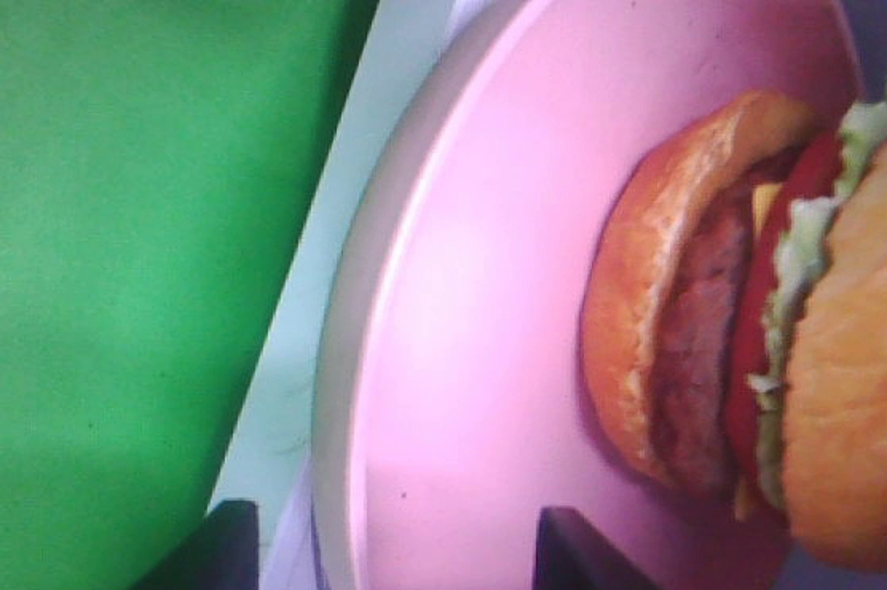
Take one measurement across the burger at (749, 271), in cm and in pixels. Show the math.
True size ≈ 11.3 cm
Edges: (749, 91), (749, 514)
Size in the image = 514 − 91 = 423 px
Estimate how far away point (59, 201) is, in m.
0.16
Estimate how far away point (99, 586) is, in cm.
18.6
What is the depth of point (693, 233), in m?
0.21
